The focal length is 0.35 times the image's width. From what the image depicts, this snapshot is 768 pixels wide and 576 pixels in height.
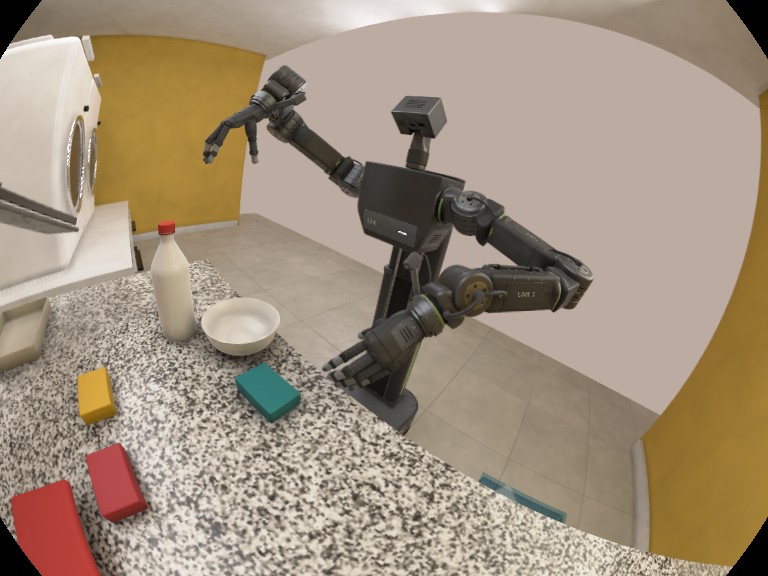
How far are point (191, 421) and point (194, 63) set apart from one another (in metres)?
4.526

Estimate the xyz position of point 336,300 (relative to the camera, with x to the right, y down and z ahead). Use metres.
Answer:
(-0.452, 0.119, 2.538)

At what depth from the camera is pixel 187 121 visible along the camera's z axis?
2.594 m

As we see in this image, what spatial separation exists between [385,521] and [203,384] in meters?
0.332

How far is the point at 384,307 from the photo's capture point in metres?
1.087

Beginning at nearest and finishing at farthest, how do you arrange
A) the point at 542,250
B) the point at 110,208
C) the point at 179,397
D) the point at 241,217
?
the point at 179,397, the point at 542,250, the point at 110,208, the point at 241,217

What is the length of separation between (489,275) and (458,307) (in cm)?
6.9

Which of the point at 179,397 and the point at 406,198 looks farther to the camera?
the point at 406,198

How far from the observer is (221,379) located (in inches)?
14.40

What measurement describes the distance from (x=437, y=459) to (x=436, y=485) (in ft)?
0.145

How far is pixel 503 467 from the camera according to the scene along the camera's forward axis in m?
1.173

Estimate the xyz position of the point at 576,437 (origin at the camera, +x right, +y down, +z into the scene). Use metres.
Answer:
(1.385, 1.076, 1.379)

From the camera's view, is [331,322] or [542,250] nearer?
[542,250]

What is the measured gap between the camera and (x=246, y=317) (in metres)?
0.501

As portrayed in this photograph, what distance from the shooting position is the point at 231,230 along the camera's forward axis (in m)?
3.807

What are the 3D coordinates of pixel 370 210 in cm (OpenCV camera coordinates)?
(-4.1, -23.4, 79.1)

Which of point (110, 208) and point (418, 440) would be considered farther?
point (110, 208)

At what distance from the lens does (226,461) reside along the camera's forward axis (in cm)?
24.9

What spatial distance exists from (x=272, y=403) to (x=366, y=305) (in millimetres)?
2245

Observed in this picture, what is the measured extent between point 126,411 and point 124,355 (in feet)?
0.450

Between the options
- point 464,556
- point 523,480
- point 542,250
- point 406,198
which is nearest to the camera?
point 464,556

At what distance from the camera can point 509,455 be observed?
1.252 metres

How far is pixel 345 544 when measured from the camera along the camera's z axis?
196 millimetres
